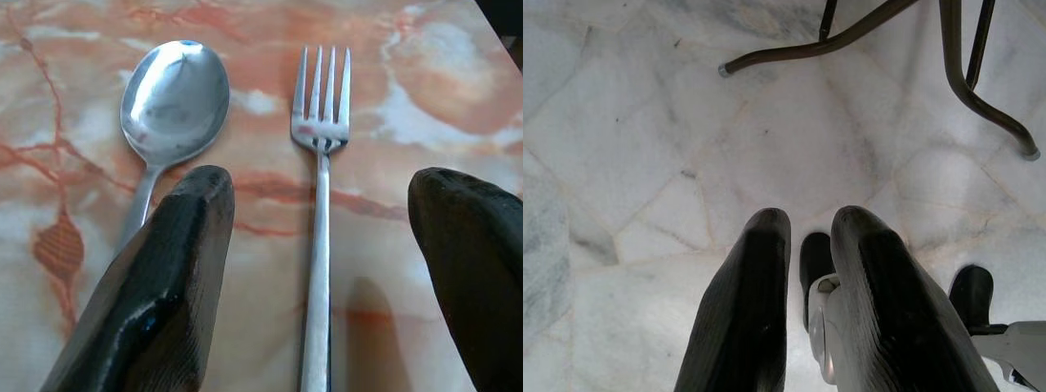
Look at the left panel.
- depth of the fork at (x=320, y=211): 0.131 m.
- distance camera to the spoon at (x=172, y=105): 0.142 m.
- distance the spoon at (x=172, y=105) to the fork at (x=320, y=211): 0.066 m.
- farther from camera (pixel (x=467, y=28) vs pixel (x=423, y=386)): Pixel (x=467, y=28).
- further back: pixel (x=417, y=78) or pixel (x=290, y=303): Pixel (x=417, y=78).
- d(pixel (x=448, y=37), pixel (x=423, y=386)): 0.196 m.
- pixel (x=100, y=216) z-depth: 0.129 m.
- distance camera to pixel (x=394, y=259): 0.123 m.
